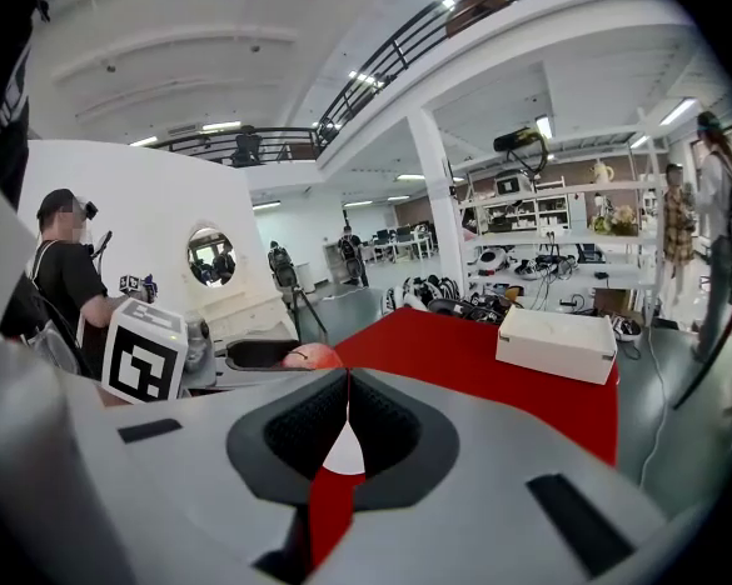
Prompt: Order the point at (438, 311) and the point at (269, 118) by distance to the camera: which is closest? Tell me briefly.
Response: The point at (438, 311), it seems.

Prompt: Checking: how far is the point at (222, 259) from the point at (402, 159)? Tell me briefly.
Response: About 4.06 meters.

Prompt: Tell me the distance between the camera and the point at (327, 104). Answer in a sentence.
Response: Its depth is about 4.10 meters.

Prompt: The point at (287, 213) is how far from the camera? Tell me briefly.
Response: Close to 4.17 meters.

